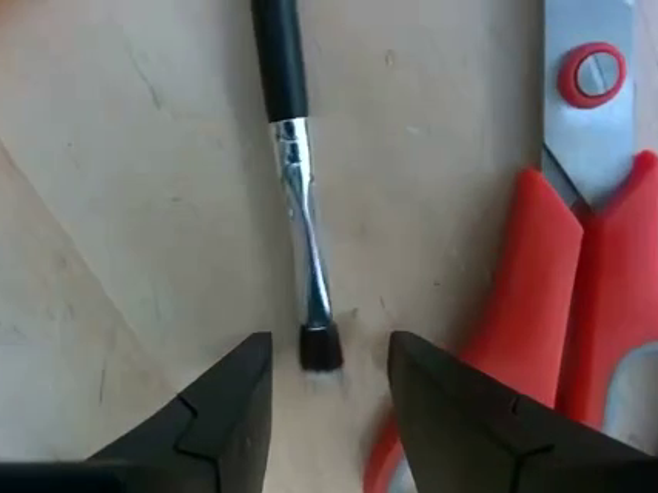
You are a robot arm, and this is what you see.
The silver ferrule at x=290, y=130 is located 4.9 cm from the end effector's fingertips.
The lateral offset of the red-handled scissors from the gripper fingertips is 4.6 cm right.
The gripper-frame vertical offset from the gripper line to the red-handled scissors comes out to 1.4 cm up.
